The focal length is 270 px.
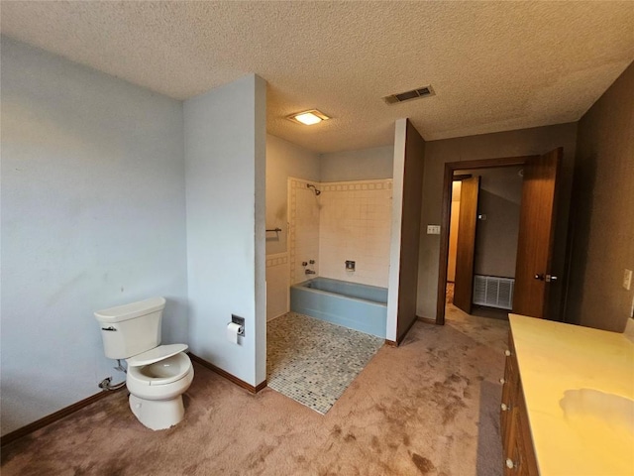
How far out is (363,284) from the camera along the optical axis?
4.01m

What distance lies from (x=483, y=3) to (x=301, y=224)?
121 inches

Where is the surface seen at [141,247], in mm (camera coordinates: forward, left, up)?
(2180, 1432, -77)

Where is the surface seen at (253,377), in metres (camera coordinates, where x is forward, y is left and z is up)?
(2.10, 0.50, -1.09)

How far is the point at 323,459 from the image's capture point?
153 centimetres

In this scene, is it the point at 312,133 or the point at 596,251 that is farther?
the point at 312,133

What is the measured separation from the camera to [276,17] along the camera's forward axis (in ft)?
4.42

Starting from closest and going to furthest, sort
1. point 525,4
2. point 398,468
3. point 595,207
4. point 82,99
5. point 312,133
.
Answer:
point 525,4 → point 398,468 → point 82,99 → point 595,207 → point 312,133

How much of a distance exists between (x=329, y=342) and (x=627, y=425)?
2.30m

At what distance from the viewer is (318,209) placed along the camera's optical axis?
14.2 ft

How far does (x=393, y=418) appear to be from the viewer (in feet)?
6.09

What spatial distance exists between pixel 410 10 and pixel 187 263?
243 centimetres

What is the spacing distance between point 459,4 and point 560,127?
236 cm

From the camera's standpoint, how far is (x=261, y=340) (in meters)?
2.11

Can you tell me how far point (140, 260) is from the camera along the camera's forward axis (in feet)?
7.15

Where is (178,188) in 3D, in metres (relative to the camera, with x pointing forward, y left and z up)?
(2.39, 1.23, 0.44)

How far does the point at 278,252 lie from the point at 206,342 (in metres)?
1.49

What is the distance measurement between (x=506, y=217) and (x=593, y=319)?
94.1 inches

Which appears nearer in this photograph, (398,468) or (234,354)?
(398,468)

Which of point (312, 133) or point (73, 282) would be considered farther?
point (312, 133)

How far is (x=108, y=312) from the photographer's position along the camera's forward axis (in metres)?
1.90

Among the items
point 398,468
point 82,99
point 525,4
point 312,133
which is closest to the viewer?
point 525,4

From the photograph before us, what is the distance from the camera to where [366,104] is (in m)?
2.37
